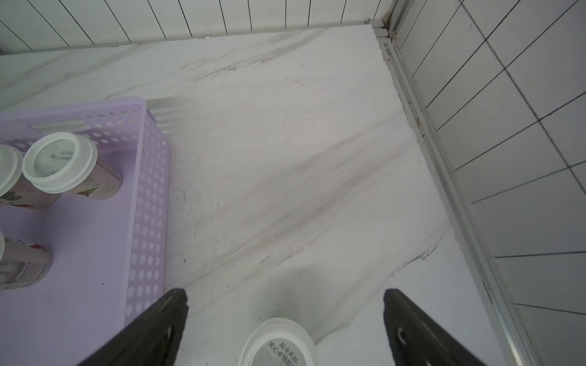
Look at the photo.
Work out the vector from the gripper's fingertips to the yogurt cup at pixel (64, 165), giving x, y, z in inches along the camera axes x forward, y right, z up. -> (5.8, -10.4, 2.7)
